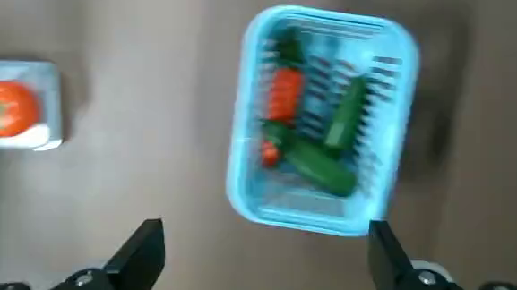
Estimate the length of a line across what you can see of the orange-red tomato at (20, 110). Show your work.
Actual span ≈ 7.8 cm
Opposite edges: (20, 82), (20, 132)
Span in pixels = 132 - 82 = 50 px
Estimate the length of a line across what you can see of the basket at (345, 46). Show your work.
Actual span ≈ 26.8 cm
Opposite edges: (305, 229), (336, 13)
Span in pixels = √((336 - 305)² + (229 - 13)²) = 218 px
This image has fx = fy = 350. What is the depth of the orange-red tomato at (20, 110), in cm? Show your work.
Depth = focal length · actual span / span in pixels = 350 · 7.8 / 50 = 54.6 cm
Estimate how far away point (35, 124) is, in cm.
55.0
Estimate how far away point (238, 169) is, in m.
0.437
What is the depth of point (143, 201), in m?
0.615
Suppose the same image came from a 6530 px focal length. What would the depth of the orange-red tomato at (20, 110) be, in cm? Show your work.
Depth = focal length · actual span / span in pixels = 6530 · 7.8 / 50 = 1018.7 cm
